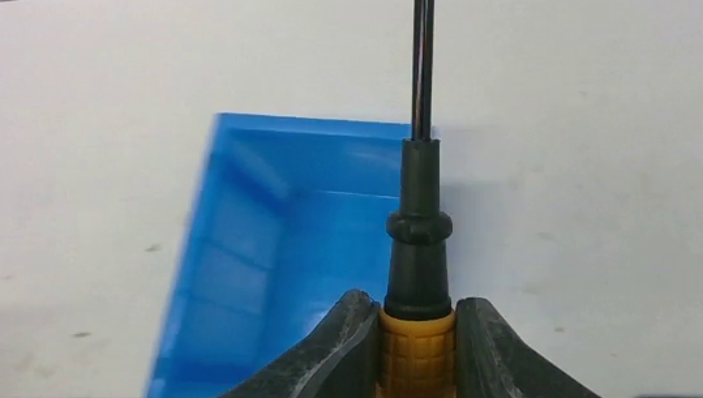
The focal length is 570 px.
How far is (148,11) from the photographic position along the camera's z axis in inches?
23.96

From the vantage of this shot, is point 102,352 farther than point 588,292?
Yes

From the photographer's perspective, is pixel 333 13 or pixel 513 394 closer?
pixel 513 394

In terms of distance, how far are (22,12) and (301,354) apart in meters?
0.683

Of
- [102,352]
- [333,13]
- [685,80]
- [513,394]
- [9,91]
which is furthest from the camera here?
[9,91]

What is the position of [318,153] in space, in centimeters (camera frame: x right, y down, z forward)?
(-2.1, -3.2, 41.3)

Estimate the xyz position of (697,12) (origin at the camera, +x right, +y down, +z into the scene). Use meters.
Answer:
(0.294, -0.160, 0.453)

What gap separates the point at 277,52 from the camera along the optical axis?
1.807 ft

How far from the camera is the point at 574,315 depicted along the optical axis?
40.3 centimetres

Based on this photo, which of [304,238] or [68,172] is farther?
[68,172]

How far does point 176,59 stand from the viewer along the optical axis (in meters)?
0.579

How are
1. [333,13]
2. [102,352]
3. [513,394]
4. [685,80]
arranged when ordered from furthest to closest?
[333,13] → [102,352] → [685,80] → [513,394]

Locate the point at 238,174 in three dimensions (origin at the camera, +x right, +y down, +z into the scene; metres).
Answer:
(-0.078, -0.017, 0.416)

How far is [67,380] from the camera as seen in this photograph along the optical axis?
19.60 inches

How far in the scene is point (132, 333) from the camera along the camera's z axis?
1.628 feet

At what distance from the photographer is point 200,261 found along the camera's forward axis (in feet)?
1.245

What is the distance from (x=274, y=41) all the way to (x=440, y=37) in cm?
15.8

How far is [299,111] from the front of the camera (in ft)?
1.718

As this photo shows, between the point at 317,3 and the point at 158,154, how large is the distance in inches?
8.07

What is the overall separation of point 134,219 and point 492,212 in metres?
0.316

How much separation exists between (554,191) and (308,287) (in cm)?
21.3

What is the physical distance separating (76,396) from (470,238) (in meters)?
0.351

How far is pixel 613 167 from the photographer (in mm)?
431
